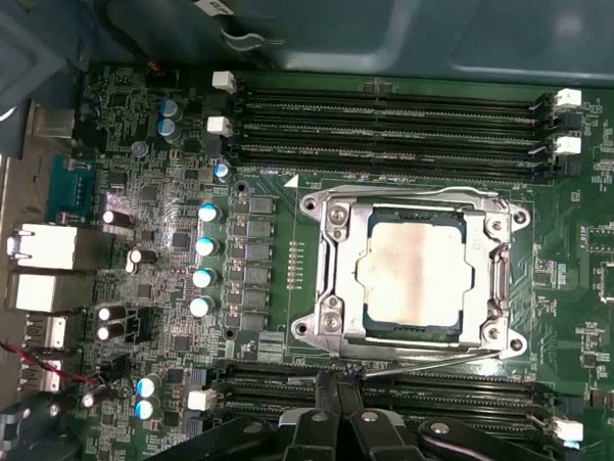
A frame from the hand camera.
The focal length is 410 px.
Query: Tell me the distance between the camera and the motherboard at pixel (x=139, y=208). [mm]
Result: 190 mm
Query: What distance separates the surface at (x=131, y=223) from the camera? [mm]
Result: 190 mm
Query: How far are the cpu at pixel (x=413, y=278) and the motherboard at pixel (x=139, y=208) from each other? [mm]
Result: 129 mm
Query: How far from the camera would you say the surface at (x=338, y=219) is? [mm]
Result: 180 mm
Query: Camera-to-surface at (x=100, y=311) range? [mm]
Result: 175 mm
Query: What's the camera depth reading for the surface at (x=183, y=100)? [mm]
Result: 194 mm
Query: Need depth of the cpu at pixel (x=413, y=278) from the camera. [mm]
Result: 174 mm
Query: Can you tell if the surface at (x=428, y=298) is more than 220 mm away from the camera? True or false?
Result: False
